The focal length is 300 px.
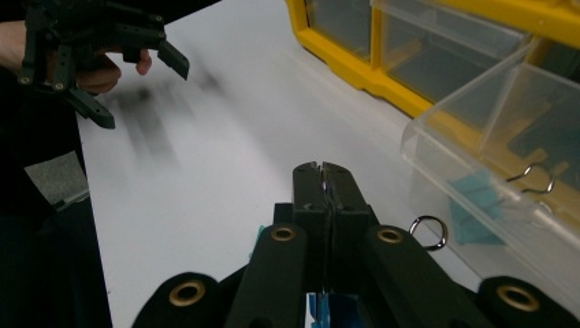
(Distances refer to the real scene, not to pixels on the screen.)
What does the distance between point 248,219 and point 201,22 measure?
378 mm

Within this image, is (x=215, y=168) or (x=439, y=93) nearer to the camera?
(x=439, y=93)

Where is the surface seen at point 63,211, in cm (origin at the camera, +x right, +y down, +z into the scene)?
(-31.9, 6.7, 41.6)

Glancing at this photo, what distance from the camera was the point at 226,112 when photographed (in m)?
0.331

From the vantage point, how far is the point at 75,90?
25.3cm

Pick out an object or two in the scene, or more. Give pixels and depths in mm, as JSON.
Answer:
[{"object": "drawer", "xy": [479, 137], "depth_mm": 194}, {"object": "table", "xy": [240, 170], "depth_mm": 276}]

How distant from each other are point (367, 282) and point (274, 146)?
8.66 inches

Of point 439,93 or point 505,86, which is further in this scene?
point 439,93

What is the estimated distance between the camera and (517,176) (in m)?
0.194

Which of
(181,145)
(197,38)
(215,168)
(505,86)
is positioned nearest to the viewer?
(505,86)

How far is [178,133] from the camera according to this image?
0.325 metres

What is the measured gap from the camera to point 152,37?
0.301 m

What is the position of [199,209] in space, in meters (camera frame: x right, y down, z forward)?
(-0.079, 0.040, 0.258)

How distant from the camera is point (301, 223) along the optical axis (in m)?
0.078

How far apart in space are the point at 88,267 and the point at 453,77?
393 millimetres

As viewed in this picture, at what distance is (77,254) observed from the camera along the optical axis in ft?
1.094

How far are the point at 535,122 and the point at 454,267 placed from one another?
9.9 cm

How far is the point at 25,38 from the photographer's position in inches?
10.53
